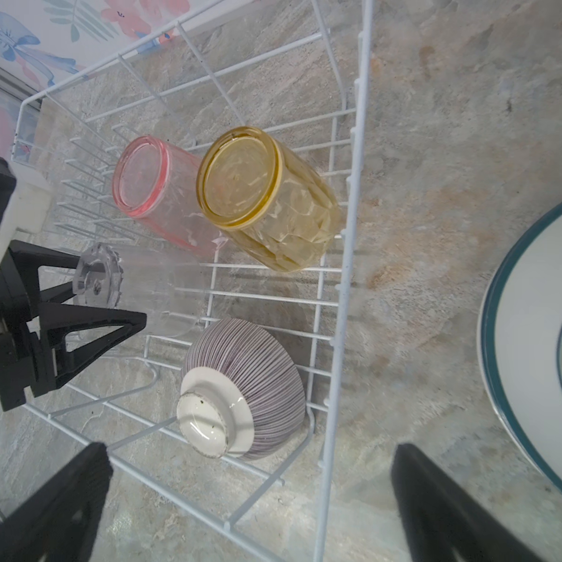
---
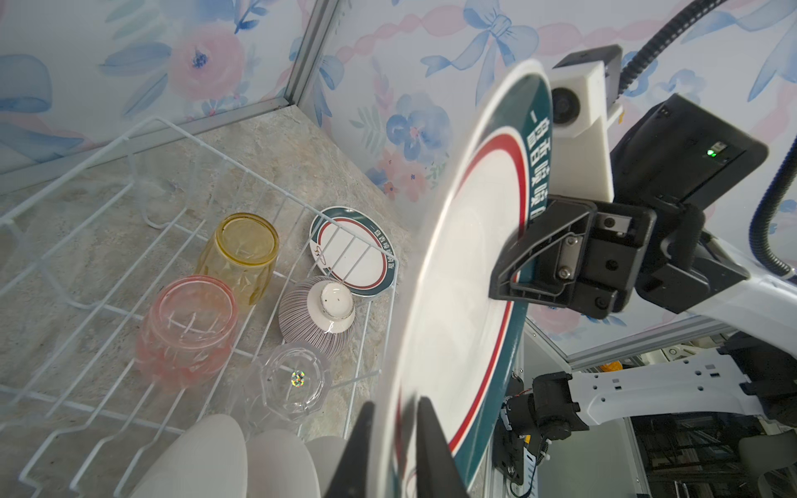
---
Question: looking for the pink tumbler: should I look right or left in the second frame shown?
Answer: Left

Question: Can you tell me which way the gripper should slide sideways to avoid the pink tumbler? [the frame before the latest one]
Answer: Right

